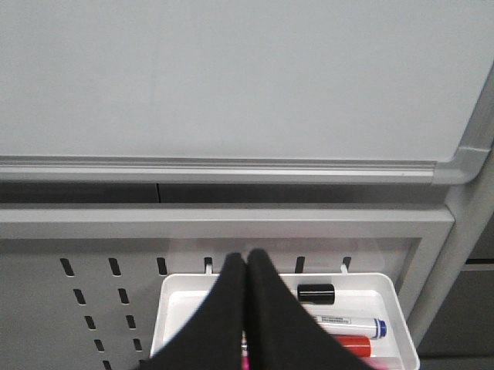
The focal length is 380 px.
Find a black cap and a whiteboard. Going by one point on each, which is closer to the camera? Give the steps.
Black cap: at (315, 294), depth ≈ 33.4 cm
Whiteboard: at (231, 77), depth ≈ 23.4 cm
Depths: 23.4 < 33.4
Answer: whiteboard
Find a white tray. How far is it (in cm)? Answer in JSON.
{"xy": [173, 308], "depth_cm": 33.4}
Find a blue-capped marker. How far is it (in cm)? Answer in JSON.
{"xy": [351, 324], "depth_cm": 31.2}
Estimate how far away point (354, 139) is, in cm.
26.7
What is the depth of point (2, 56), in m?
0.219
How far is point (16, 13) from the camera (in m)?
0.206
